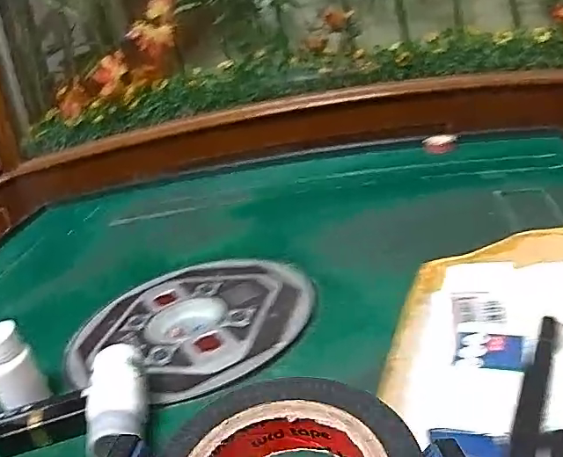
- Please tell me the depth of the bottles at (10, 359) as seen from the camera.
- 302 mm.
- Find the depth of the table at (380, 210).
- 522 mm.
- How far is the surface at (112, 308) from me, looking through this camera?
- 440 mm.
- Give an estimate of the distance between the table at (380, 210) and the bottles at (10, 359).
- 358 mm.
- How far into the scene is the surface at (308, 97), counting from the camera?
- 1373 mm.
